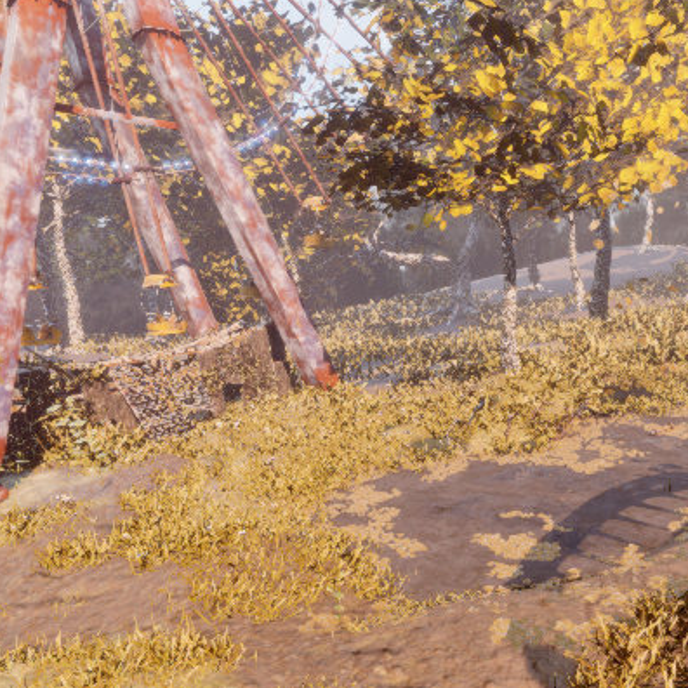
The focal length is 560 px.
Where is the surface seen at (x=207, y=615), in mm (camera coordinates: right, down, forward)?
(-2171, 4373, 8534)

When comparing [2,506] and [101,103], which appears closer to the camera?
[2,506]

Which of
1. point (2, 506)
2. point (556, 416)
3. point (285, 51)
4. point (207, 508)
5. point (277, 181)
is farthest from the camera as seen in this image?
point (285, 51)

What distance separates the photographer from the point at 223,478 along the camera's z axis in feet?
54.1

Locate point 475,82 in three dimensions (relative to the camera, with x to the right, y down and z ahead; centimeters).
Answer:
(381, -736, 1678)

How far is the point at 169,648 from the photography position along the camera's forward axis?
7.26m

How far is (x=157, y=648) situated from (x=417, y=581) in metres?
4.47

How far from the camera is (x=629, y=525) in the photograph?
10.6 metres

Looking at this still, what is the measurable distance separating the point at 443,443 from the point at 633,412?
7888 millimetres

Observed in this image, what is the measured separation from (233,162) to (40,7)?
7.67 m

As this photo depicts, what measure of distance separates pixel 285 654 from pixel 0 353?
14.5 meters

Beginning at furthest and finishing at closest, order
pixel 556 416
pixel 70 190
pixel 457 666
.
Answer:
1. pixel 70 190
2. pixel 556 416
3. pixel 457 666

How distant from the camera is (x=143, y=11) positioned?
74.6 ft

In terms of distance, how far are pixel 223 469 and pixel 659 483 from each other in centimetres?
1225

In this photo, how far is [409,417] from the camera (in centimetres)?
1934

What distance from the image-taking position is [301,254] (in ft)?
187

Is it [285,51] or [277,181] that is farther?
[285,51]

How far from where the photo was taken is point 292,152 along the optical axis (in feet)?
166

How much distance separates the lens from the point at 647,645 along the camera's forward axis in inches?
241

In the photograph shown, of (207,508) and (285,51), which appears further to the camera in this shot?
(285,51)

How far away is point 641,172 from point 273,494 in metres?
17.4

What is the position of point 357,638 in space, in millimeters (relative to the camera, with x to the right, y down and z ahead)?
(190, 4175, 7406)

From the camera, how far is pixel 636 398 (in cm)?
2030
